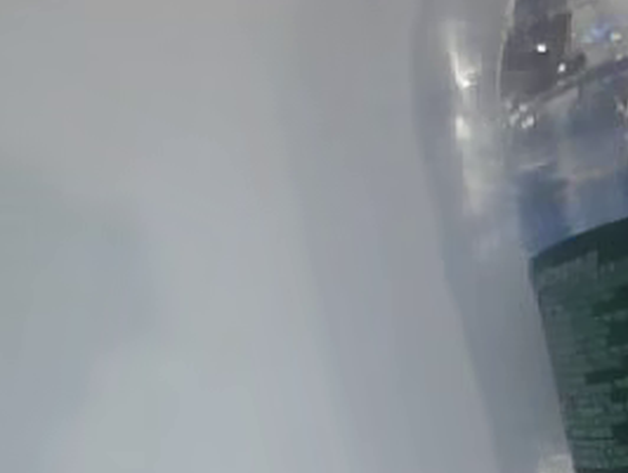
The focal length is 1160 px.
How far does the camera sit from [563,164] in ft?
0.793

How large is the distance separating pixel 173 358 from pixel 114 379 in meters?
0.015

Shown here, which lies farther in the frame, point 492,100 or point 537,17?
point 492,100

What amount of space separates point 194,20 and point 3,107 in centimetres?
5.2

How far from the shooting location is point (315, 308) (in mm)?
289

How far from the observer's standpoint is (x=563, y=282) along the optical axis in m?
0.242

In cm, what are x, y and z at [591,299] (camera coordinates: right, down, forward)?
(5.7, 1.3, 23.6)

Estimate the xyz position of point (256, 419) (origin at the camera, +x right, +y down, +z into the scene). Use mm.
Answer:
(-14, 45, 287)

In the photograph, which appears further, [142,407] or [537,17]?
[142,407]

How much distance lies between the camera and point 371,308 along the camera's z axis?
0.288m

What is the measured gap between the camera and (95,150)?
0.971 ft

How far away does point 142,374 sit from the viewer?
0.290m

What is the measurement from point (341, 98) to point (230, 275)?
52 millimetres

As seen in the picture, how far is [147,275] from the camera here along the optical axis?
0.959ft

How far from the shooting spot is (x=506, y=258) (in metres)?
0.287

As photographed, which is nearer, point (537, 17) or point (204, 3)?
point (537, 17)

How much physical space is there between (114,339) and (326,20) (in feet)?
0.314

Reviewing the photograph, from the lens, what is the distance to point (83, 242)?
0.294m

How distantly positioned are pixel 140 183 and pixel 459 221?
0.263ft

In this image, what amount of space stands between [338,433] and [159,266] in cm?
6.1

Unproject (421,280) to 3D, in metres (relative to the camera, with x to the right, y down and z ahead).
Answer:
(0.027, 0.011, 0.288)
